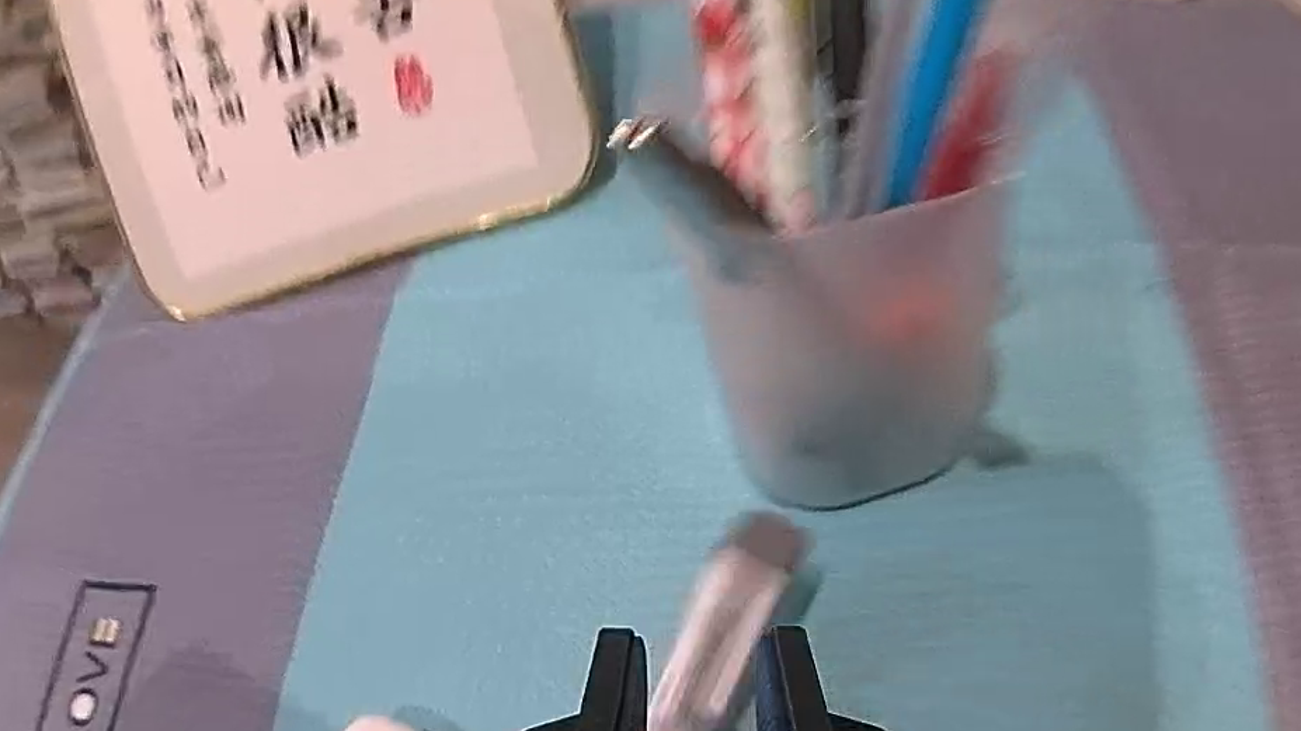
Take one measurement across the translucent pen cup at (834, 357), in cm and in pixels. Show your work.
Physical size ≈ 6.1 cm
Edges: (716, 375), (990, 334)
Size in pixels = √((990 - 716)² + (375 - 334)²) = 277 px
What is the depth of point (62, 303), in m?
1.160
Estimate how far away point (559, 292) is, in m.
0.276
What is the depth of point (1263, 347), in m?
0.218
